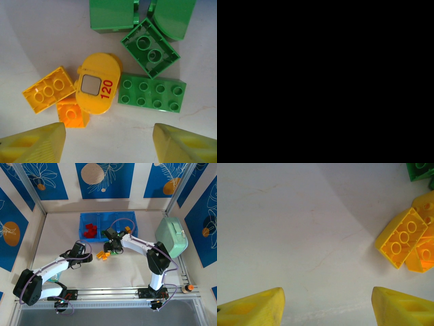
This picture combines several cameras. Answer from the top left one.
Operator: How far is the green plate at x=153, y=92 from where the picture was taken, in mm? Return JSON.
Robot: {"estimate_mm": 132}
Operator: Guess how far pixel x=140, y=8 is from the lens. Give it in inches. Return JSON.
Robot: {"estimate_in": 5.3}
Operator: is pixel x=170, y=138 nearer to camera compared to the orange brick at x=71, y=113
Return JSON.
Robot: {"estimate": true}
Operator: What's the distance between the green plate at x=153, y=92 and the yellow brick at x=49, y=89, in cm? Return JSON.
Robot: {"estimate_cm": 11.3}
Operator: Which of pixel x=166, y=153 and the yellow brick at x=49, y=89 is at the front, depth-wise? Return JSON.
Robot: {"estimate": "pixel x=166, y=153"}
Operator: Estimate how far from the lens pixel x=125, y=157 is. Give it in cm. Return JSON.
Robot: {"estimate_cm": 17.7}
